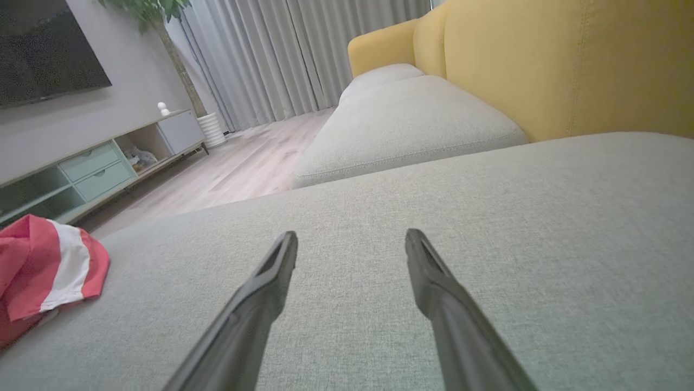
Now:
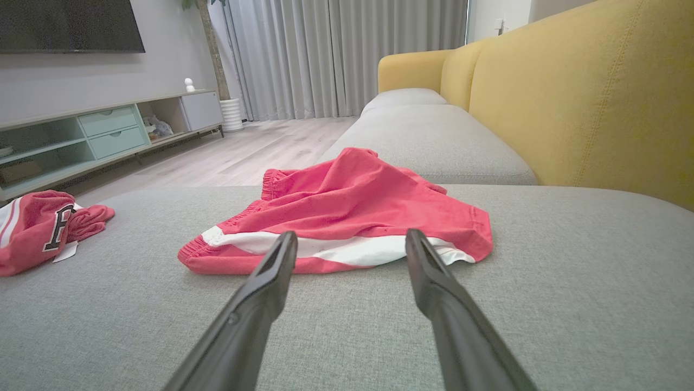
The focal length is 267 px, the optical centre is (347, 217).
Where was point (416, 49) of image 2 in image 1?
[383, 25]
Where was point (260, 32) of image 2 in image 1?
[223, 40]
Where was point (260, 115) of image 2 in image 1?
[241, 125]
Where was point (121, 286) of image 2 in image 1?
[102, 342]
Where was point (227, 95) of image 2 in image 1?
[204, 111]
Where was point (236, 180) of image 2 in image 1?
[227, 195]
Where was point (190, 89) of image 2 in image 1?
[164, 113]
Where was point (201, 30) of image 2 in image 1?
[164, 50]
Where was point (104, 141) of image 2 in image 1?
[90, 183]
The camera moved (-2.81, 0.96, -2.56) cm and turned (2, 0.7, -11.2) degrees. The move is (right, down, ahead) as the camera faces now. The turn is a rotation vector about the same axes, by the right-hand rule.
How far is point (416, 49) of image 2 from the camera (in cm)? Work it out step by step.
Same point in image 1: (383, 25)
Lens distortion: small
Without the rotation = (383, 25) rotated by (-2, -0.7, 11.2) degrees = (414, 49)
Disparity in x = 414 - 416 = -2 px, too small to triangulate
Depth ≈ 317.3 cm
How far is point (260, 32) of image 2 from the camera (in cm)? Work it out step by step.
Same point in image 1: (223, 40)
Lens distortion: small
Without the rotation = (223, 40) rotated by (-2, -0.7, 11.2) degrees = (257, 32)
Disparity in x = 257 - 260 = -3 px, too small to triangulate
Depth ≈ 339.8 cm
